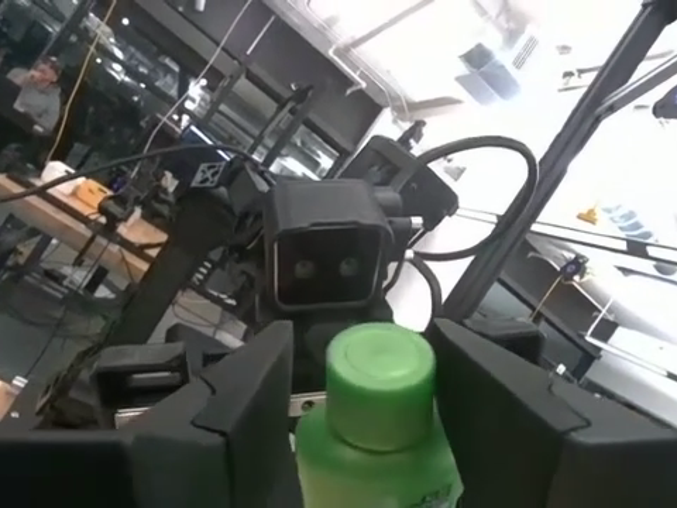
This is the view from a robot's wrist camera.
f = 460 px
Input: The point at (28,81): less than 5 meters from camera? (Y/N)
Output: Y
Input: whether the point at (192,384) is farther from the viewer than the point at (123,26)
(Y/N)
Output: N
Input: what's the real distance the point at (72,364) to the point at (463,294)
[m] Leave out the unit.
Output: 0.51
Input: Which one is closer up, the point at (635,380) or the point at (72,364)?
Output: point at (72,364)
